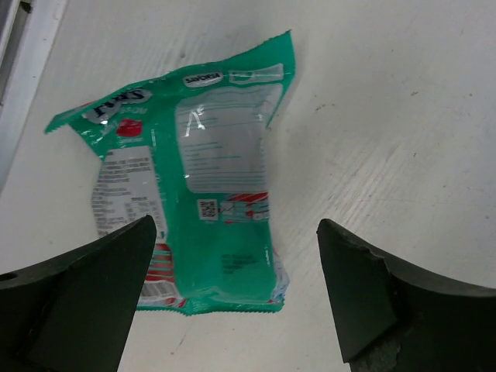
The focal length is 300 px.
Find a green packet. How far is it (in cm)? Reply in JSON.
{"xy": [176, 137], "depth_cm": 16.0}
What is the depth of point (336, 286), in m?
0.120
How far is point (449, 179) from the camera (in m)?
0.195
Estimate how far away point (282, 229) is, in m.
0.205
